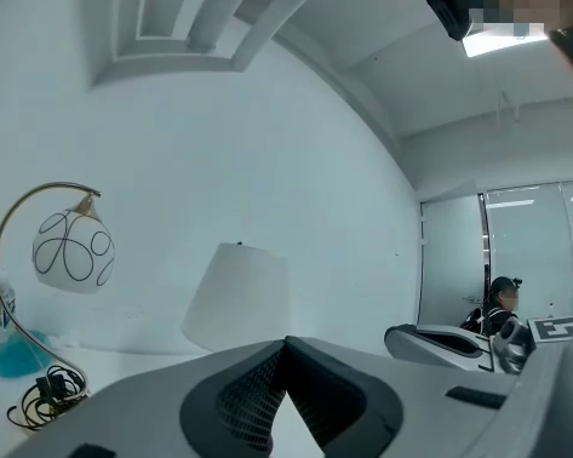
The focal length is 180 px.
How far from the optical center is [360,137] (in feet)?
4.435

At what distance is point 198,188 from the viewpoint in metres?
0.565

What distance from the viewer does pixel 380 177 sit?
4.906 feet

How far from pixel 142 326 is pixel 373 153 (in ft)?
6.062

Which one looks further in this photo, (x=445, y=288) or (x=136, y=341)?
(x=445, y=288)

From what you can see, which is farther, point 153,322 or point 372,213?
point 372,213

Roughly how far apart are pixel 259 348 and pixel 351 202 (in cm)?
114.3

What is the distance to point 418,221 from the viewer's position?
2.236 meters

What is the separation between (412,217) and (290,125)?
197.7 centimetres

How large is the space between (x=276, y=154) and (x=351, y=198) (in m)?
0.584

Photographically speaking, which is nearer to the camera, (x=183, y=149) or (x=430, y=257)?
(x=183, y=149)

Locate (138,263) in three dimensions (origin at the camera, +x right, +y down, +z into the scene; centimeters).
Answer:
(-41.7, 8.9, 42.8)

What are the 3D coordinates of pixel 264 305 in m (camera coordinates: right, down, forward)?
(-0.033, 0.115, 0.257)

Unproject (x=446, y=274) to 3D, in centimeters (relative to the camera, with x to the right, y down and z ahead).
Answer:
(212.9, 55.8, 191.3)

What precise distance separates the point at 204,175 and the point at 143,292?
0.413 m

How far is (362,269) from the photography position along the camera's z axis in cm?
111.8

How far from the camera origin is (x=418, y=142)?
7.350ft

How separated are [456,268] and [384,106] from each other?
7.521 feet

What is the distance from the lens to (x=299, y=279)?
0.780 metres

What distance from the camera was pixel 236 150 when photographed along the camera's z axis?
2.195 feet

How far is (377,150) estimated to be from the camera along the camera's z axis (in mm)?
1543

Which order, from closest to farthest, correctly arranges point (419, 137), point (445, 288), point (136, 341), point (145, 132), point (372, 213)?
point (136, 341), point (145, 132), point (372, 213), point (445, 288), point (419, 137)

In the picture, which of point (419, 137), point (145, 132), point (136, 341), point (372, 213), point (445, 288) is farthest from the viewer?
point (419, 137)
